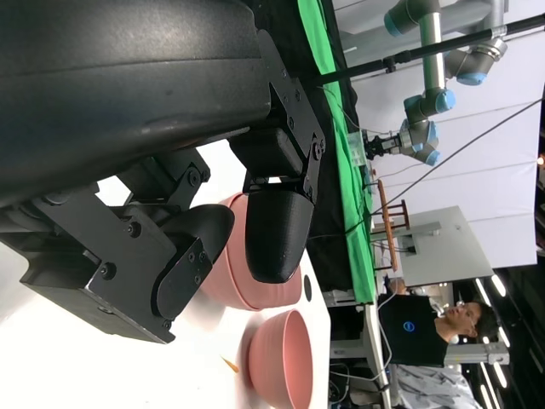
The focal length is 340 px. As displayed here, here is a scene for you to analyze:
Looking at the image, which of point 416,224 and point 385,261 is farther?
point 416,224

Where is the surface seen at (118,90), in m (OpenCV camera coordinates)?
(-0.029, -0.021, 0.061)

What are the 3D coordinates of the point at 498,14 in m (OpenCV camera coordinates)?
(1.500, -1.292, 2.265)

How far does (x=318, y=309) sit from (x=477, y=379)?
140.16 inches

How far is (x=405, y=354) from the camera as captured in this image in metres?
1.601

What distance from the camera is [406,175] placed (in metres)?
2.280

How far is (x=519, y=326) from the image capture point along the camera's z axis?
11.255 ft

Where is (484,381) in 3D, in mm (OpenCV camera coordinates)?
(2084, 1774, 3351)

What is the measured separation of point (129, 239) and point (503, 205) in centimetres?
282.0

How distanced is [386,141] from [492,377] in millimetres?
3205

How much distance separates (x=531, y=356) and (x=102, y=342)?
4.318 metres

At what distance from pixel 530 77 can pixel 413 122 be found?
1098 mm

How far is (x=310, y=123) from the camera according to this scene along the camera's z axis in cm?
14.2

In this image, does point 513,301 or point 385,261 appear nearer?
point 385,261

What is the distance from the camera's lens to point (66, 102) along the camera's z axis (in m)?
0.054

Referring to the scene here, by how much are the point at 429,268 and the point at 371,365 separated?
53.2 centimetres

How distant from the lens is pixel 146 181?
4.75 inches

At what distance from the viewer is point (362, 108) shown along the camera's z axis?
202.3 centimetres

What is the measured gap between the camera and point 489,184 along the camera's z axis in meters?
2.317

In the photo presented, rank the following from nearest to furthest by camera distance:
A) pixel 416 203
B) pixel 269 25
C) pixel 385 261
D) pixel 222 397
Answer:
pixel 222 397, pixel 269 25, pixel 385 261, pixel 416 203

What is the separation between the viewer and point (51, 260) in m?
0.080

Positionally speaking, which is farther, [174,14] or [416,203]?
[416,203]

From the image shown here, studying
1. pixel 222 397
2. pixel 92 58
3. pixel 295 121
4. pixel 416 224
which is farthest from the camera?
pixel 416 224
